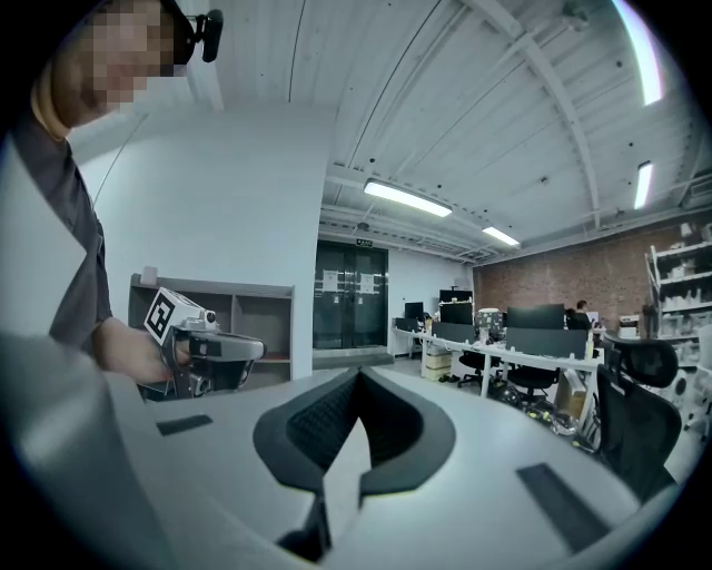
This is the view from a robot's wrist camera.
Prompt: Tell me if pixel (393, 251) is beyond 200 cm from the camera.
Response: Yes

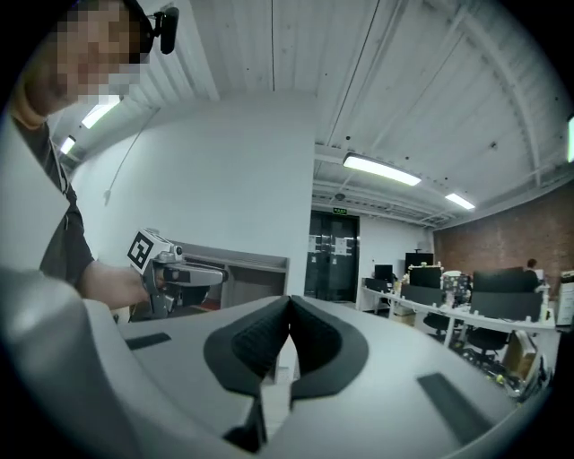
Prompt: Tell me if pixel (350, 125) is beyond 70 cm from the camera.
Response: Yes

